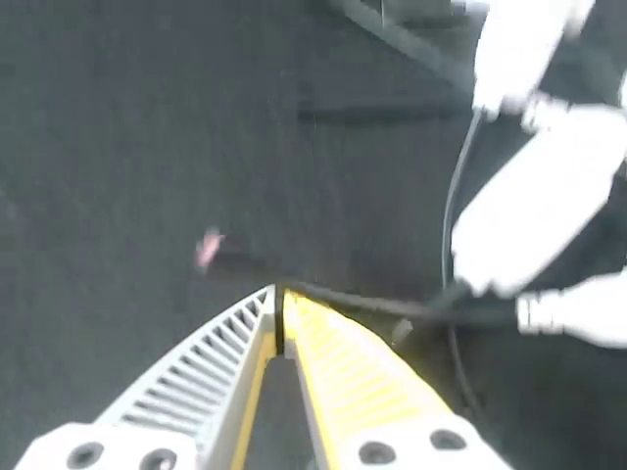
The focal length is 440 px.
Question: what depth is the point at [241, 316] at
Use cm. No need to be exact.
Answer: 12 cm

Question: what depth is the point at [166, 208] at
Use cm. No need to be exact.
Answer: 19 cm

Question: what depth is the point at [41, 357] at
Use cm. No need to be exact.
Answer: 18 cm

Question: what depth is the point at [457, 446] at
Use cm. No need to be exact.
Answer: 7 cm

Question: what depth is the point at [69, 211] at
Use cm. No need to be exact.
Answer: 20 cm

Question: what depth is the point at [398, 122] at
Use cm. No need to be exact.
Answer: 20 cm

